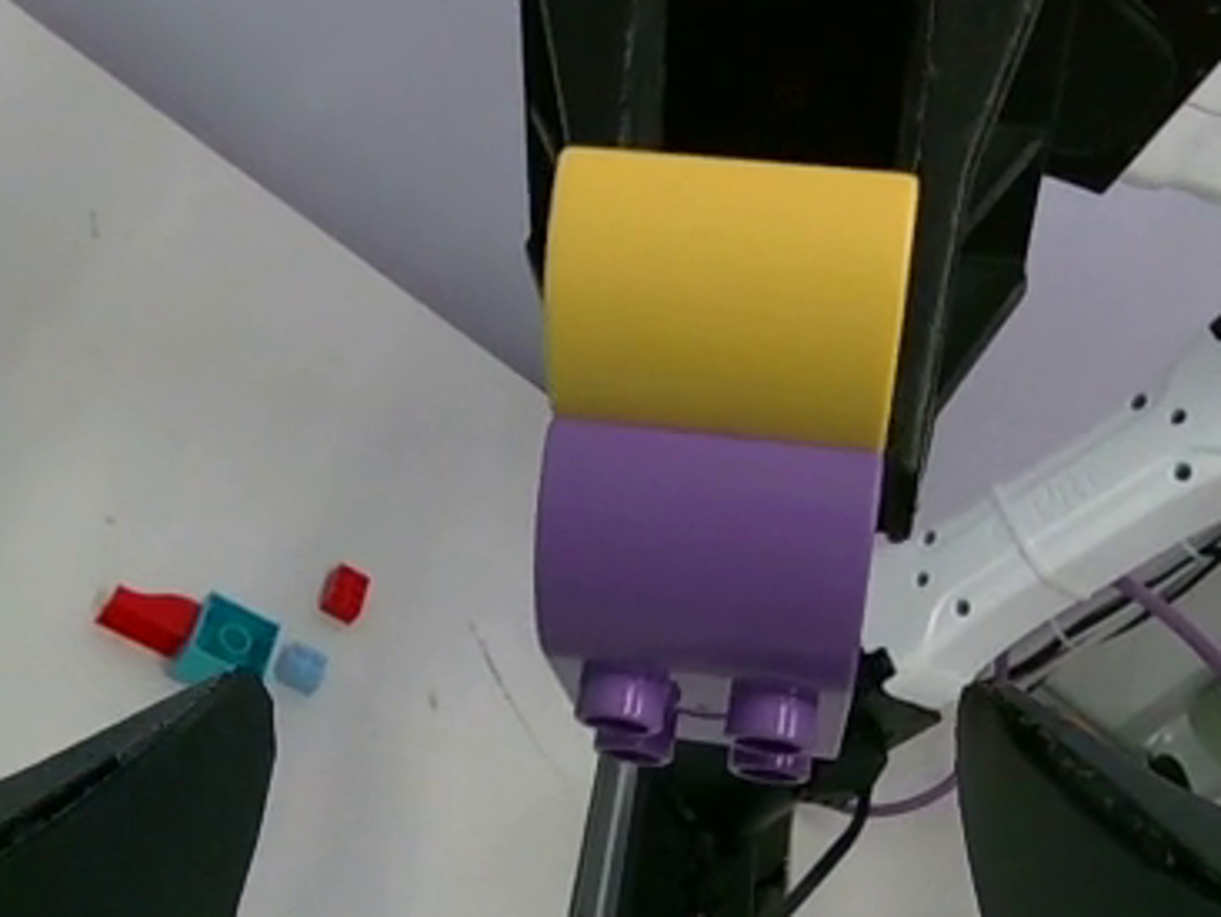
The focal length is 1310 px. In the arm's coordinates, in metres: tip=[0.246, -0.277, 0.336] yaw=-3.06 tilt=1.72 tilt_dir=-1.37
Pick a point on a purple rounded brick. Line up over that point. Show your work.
Purple rounded brick: at (698, 555)
Going straight down, the gripper lands: below the image
Offset right in the image ≈ -0.012 m
Offset up in the image ≈ -0.011 m (measured in the arm's xy plane; from this camera angle, the point appears above the landing spot)
Image right, in the arm's axes = (cos(yaw), sin(yaw)) = (cos(-3.06), sin(-3.06)) = (-0.997, -0.082)
Image up, in the arm's axes = (-sin(yaw), cos(yaw)) = (0.082, -0.997)
Move = offset right × image right + offset up × image up = -0.012 × (-0.997, -0.082) + (-0.011) × (0.082, -0.997) = (0.011, 0.012) m
Goal = tip + move = (0.246, -0.277) + (0.011, 0.012) = (0.257, -0.265) m
Distance to move = √(0.011² + 0.012²) = 0.016 m
Lined up already (within 0.02 m)? 0.016 < 0.02, so yes
